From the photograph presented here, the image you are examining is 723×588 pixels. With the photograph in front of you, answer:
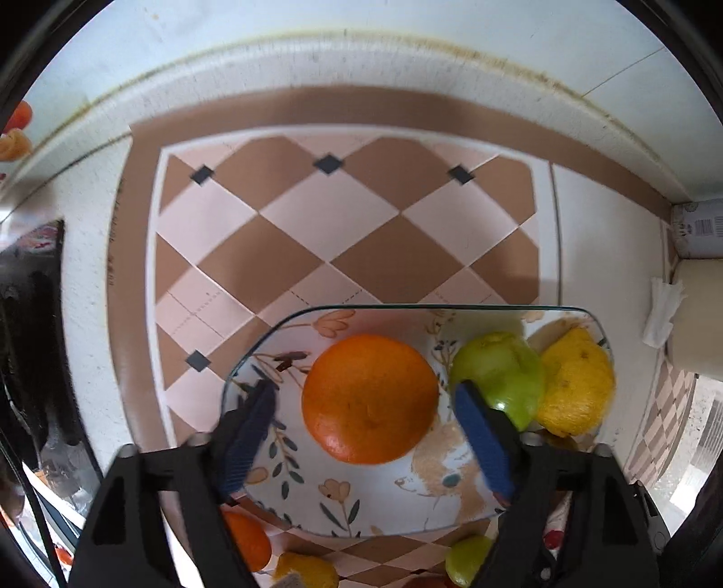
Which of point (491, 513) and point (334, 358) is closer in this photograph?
point (334, 358)

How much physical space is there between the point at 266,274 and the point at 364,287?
0.188ft

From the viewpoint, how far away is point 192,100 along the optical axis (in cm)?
12.5

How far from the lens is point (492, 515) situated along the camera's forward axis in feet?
0.488

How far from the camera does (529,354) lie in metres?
0.113

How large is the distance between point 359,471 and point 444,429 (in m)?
0.062

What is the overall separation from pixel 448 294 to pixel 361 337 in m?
0.070

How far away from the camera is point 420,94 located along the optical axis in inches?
5.70

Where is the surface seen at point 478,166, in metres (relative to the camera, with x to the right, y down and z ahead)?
(0.076, -0.093, 0.156)

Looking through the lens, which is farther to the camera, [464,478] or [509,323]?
[464,478]

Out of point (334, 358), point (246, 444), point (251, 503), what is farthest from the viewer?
point (251, 503)

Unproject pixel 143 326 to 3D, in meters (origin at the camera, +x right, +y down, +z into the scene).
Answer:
(-0.152, 0.013, 0.146)

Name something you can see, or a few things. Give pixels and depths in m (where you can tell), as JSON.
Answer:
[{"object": "yellow fruit", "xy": [307, 570]}, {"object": "yellow citrus", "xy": [576, 382], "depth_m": 0.111}, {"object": "floral glass plate", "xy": [393, 511]}, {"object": "box", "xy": [700, 225]}, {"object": "green apple", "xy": [502, 375], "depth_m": 0.110}]

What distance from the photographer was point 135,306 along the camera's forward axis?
0.145 meters

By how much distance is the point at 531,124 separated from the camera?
153mm

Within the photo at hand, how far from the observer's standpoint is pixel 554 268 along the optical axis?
6.54 inches

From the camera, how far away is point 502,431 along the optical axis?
2.98 inches
